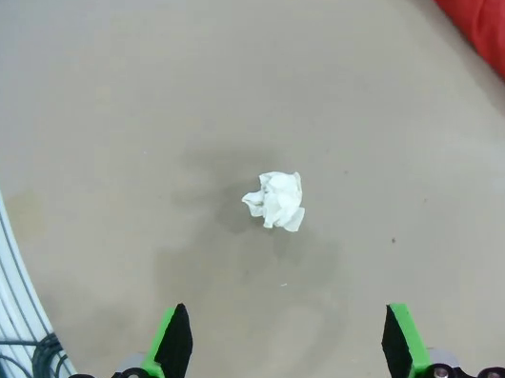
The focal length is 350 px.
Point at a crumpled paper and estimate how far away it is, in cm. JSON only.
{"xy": [273, 199], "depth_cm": 26.7}
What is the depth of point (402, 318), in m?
0.116
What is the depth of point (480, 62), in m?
0.336
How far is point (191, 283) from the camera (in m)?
0.290
